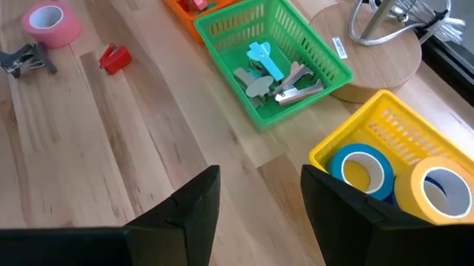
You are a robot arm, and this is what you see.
Question: left or right: which way should the pink tape roll located at 50,21 move to be centred horizontally in the shot?
Answer: right

Question: Which sideways direction is toward the dark metal clip located at 26,60 for the gripper, left or right?
Answer: left

Question: In the camera frame, which vertical direction should the end effector take to move toward the pink tape roll located at 50,21: up or down?
Answer: up

Question: Can you tell me whether the gripper should move up or down in the image to get closer to the dark metal clip located at 26,60?
Answer: up

